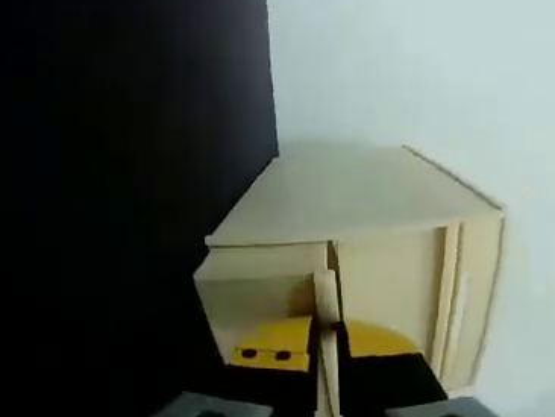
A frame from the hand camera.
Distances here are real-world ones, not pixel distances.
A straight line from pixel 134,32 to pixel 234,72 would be 13.4 cm long.
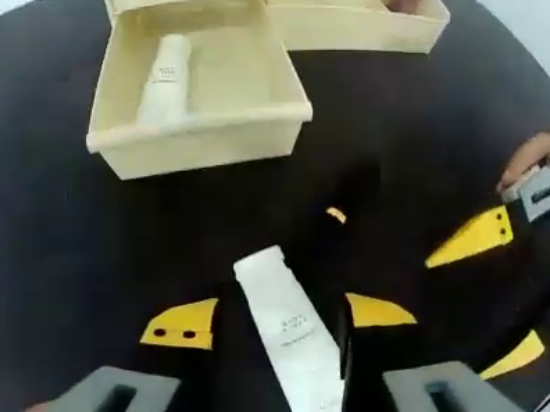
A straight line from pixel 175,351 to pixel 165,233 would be 10.7 cm long.
